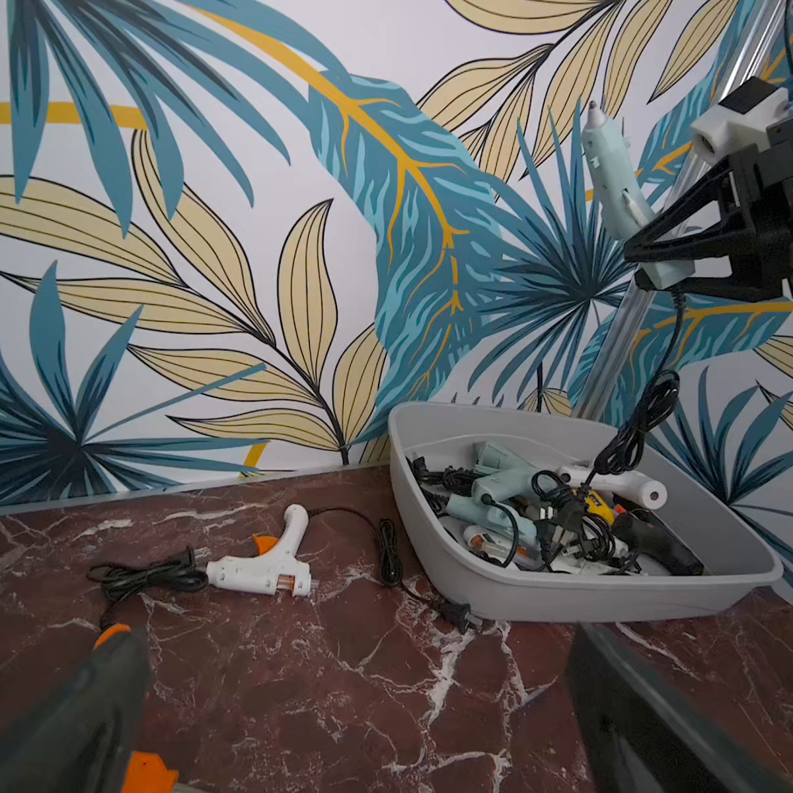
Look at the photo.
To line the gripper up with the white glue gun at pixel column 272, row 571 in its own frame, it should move 9cm left and 27cm down.
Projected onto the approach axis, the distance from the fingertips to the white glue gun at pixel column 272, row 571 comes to 26cm.
